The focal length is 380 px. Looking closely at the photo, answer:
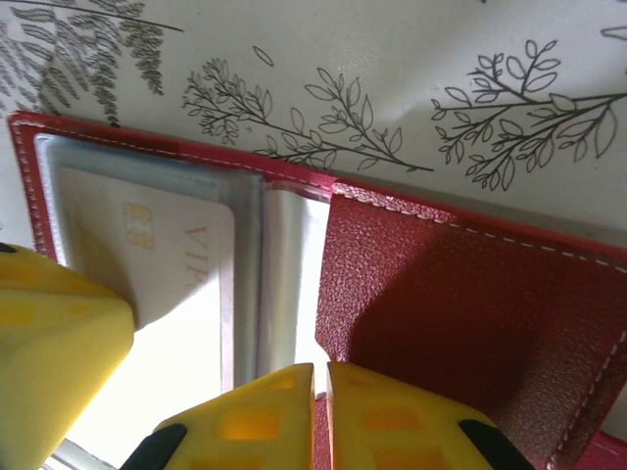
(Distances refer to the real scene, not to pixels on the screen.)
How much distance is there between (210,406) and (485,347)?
0.06 metres

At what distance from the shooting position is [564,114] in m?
0.06

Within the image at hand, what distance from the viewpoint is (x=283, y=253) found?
0.09 metres

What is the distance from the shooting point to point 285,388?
0.251 ft

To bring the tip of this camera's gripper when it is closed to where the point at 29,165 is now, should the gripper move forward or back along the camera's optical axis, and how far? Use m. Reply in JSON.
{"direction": "forward", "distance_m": 0.022}

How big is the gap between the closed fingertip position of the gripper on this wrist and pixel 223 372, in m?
0.03

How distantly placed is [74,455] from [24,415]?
0.14m

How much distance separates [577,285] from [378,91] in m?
0.05

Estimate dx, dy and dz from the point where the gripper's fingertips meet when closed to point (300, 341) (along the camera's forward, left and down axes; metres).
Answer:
(0.005, 0.005, -0.008)

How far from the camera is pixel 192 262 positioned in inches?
3.67

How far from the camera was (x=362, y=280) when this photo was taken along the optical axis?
0.273 feet

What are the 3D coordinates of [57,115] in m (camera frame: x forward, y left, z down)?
(0.110, 0.076, -0.035)

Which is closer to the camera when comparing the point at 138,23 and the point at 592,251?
the point at 592,251

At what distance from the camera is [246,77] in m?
0.08

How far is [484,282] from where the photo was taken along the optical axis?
2.86 inches

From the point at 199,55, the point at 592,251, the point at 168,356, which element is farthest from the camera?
the point at 168,356

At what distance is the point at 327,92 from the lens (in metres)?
0.08

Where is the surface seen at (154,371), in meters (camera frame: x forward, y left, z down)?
(0.119, 0.051, 0.043)

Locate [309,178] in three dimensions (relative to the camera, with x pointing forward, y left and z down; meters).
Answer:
(0.083, 0.002, -0.012)

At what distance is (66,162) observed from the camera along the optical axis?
0.329ft

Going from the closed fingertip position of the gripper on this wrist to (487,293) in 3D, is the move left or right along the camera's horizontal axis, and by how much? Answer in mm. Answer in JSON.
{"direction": "right", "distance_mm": 32}

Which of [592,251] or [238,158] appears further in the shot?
[238,158]

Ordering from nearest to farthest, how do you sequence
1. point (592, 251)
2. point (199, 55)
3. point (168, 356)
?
point (592, 251)
point (199, 55)
point (168, 356)

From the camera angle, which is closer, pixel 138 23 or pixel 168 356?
pixel 138 23

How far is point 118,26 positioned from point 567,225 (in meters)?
0.11
